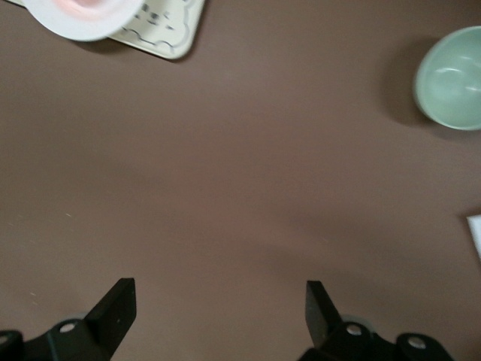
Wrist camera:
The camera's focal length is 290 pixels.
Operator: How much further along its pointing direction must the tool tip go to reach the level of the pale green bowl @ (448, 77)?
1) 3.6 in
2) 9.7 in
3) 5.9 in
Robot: 2) 9.7 in
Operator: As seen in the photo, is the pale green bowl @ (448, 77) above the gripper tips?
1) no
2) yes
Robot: 2) yes
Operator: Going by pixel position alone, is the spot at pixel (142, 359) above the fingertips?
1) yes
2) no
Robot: 2) no
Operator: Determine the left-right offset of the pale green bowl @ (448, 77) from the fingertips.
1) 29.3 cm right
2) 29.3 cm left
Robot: 1) 29.3 cm right
